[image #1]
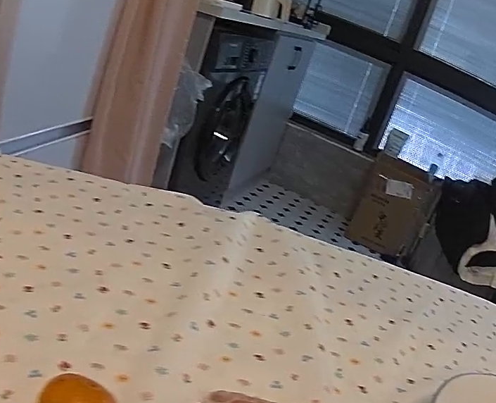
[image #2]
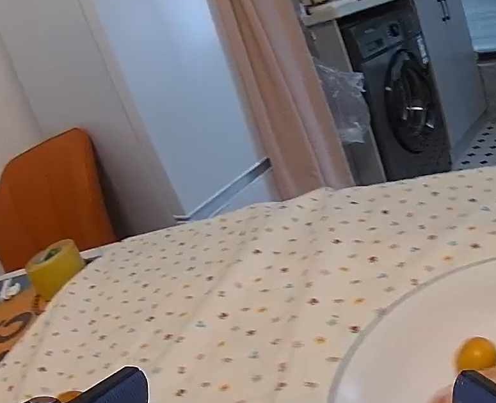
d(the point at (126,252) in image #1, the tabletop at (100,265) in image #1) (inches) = 1.4
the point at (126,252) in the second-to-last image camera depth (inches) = 17.3
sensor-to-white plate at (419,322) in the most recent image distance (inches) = 10.3
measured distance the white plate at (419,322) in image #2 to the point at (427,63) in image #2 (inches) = 78.2
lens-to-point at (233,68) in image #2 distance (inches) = 49.1
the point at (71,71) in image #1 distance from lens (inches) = 42.5
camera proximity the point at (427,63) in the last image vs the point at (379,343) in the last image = point at (379,343) in the last image
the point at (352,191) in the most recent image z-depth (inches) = 21.3
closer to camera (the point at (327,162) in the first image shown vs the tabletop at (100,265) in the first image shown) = tabletop at (100,265) in the first image shown
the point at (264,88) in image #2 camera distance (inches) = 50.6
